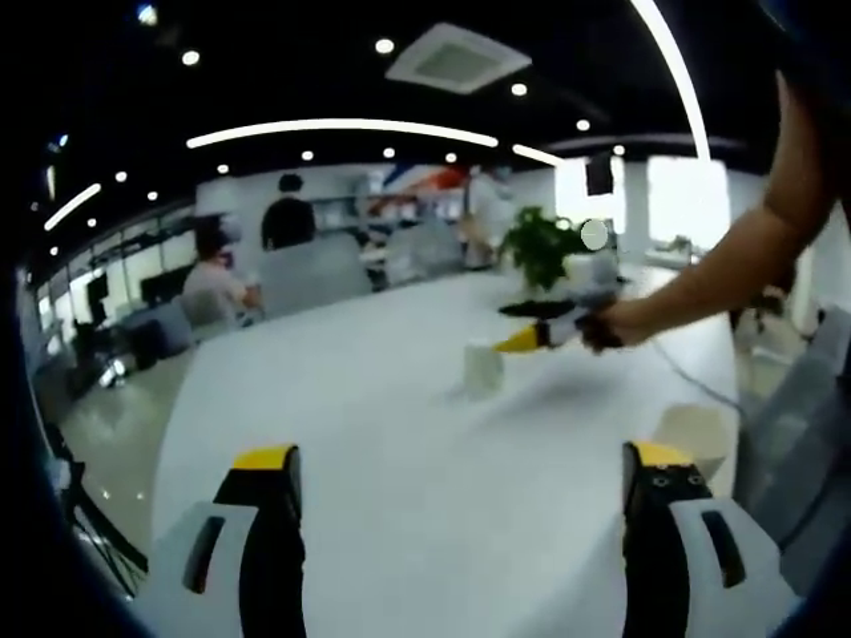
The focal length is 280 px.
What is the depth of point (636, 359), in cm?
47.8
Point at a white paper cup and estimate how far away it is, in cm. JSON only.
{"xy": [483, 362], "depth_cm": 39.8}
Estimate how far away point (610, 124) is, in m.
3.252
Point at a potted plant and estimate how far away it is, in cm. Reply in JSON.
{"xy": [539, 245], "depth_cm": 76.1}
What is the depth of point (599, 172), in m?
1.780
